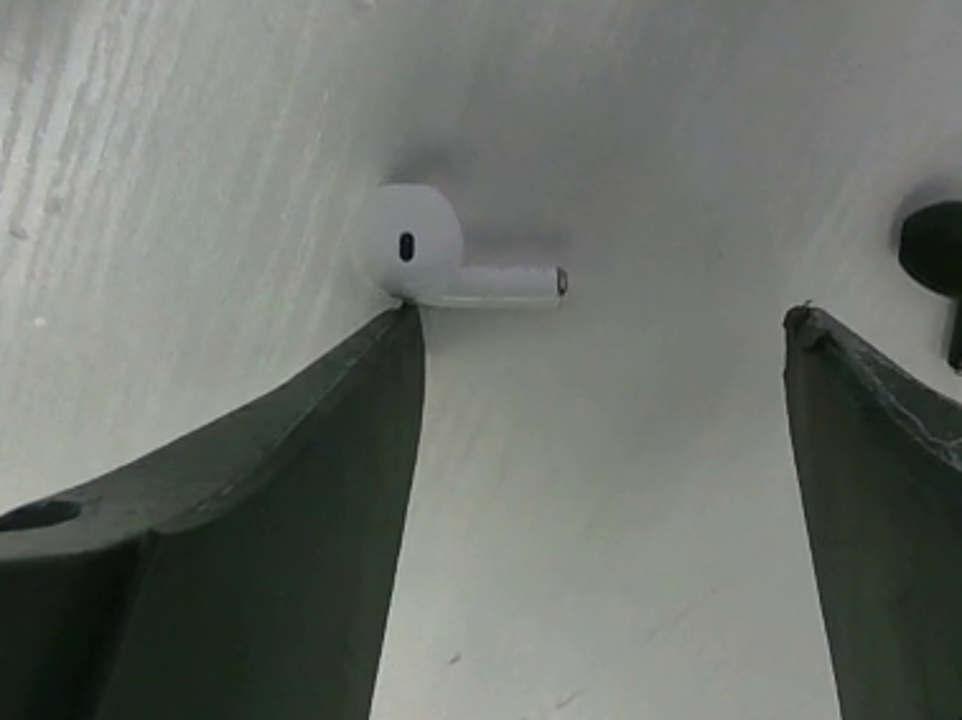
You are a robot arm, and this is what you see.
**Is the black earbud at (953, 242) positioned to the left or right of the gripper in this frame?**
Right

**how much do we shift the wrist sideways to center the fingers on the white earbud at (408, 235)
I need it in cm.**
Left: 2.8 cm

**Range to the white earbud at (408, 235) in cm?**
14.4 cm

